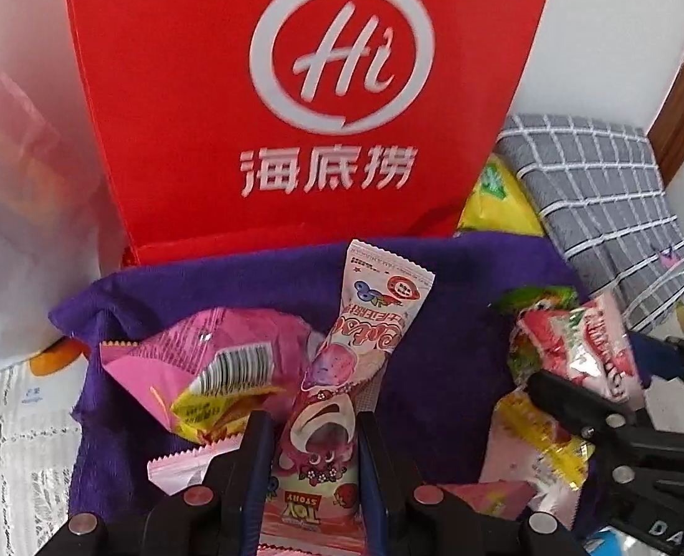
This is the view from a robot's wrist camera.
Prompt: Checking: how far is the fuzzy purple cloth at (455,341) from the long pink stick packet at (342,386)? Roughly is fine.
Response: 6 in

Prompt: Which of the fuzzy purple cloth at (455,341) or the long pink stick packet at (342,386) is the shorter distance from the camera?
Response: the long pink stick packet

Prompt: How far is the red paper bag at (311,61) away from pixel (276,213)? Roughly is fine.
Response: 4 in

